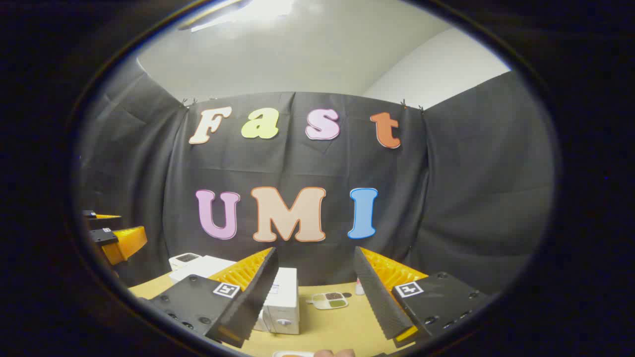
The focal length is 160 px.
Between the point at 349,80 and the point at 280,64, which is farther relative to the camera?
the point at 349,80

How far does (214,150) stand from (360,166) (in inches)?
32.66

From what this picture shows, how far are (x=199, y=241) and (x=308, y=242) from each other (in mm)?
619

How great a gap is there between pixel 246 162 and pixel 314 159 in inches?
14.39

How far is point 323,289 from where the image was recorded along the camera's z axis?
692 mm

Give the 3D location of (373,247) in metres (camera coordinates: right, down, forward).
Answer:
(0.318, 0.427, 0.807)

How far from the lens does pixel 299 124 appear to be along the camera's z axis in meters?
0.85

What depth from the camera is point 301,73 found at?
1.65m

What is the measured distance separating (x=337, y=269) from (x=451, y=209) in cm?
74.2

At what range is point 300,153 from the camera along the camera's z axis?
83.2 centimetres

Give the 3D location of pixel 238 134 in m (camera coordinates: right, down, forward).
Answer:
(-0.451, -0.306, 0.780)

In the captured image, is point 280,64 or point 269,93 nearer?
point 269,93

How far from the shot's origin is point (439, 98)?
77.3cm

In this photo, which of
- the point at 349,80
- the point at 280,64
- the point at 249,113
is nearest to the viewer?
the point at 249,113

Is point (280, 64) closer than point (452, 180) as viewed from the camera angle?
No

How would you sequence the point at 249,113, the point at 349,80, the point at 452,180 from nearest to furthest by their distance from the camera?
the point at 452,180 → the point at 249,113 → the point at 349,80

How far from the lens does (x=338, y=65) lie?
4.945 feet

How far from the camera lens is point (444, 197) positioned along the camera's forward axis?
0.69 meters

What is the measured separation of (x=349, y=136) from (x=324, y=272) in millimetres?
903

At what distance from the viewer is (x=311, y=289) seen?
68.3 centimetres

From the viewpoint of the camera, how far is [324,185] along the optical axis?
82.6 cm

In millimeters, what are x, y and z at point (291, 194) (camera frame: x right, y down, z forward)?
(-138, 73, 796)

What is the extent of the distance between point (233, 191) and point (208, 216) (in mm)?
217
